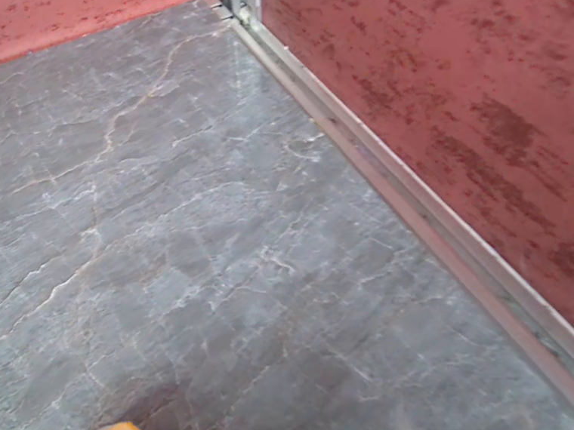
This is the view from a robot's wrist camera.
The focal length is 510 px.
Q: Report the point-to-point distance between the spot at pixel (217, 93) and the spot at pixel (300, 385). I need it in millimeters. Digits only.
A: 231
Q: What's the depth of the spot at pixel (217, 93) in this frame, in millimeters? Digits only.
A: 408
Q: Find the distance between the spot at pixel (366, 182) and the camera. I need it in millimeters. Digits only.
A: 356
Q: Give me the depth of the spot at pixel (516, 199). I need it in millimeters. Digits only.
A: 330
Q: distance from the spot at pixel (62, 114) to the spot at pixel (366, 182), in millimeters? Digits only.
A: 243
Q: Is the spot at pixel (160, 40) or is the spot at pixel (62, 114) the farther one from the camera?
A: spot at pixel (160, 40)
